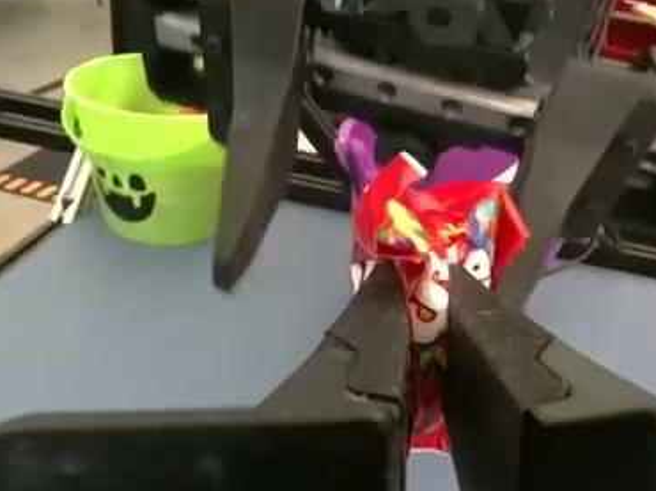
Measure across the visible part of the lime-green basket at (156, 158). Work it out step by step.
Physical span ≈ 16.7 cm
Opposite edges: (107, 57), (189, 241)
Apparent span = sqrt((189 - 107)^2 + (241 - 57)^2) = 201 px
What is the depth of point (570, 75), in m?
0.145
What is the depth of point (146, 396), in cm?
32.4
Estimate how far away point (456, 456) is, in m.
0.085
